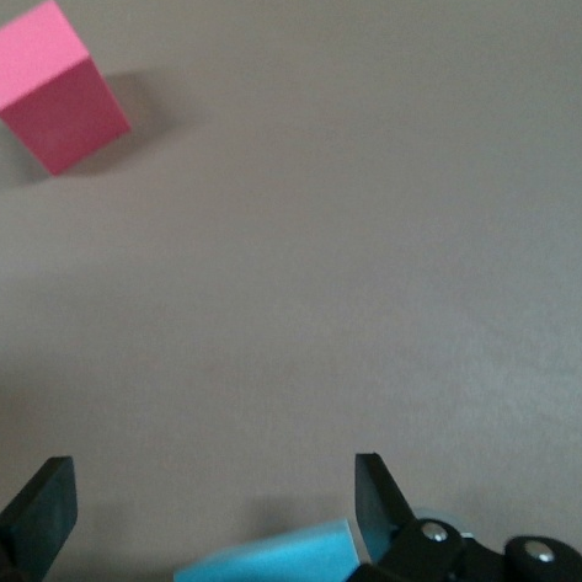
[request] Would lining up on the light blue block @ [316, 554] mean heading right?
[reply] yes
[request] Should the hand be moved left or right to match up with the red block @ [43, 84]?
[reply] Confirmed: left.
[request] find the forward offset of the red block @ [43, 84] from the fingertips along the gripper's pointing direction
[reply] The red block @ [43, 84] is 105mm ahead.
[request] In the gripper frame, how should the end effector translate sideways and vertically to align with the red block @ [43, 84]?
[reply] You'd move 96mm to the left and 157mm up.
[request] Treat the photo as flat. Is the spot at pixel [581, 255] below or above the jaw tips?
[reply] In the photo, the spot at pixel [581, 255] is above the jaw tips.
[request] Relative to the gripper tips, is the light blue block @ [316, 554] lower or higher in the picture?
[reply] The light blue block @ [316, 554] is lower in the picture.
